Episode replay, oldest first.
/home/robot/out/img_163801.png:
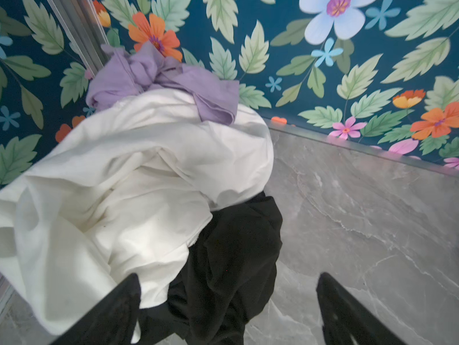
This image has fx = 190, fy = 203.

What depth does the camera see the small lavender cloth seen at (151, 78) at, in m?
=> ~0.241 m
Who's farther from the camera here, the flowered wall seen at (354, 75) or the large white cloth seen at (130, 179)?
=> The flowered wall
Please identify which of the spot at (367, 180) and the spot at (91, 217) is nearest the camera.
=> The spot at (91, 217)
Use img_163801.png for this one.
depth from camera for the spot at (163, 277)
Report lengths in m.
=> ~0.180 m
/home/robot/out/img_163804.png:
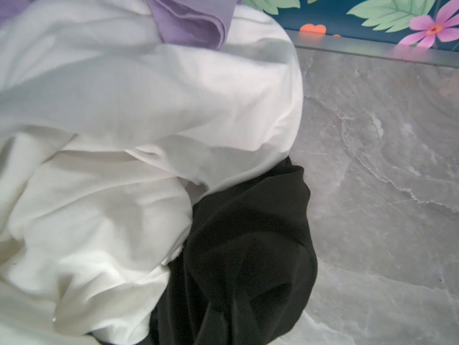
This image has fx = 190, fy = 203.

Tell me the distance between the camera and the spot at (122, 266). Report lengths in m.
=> ~0.121 m
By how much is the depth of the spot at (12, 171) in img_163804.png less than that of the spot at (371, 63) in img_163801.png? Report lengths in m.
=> 0.171 m
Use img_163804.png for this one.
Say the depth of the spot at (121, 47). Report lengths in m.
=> ~0.115 m
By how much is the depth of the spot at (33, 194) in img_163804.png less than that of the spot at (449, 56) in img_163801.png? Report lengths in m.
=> 0.139 m
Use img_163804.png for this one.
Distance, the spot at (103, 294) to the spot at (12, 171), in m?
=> ~0.090 m
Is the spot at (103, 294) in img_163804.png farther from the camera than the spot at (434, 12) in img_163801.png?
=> No
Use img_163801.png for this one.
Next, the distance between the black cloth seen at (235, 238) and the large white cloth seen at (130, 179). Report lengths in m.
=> ~0.116 m
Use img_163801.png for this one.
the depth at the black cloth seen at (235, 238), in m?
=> ~0.192 m
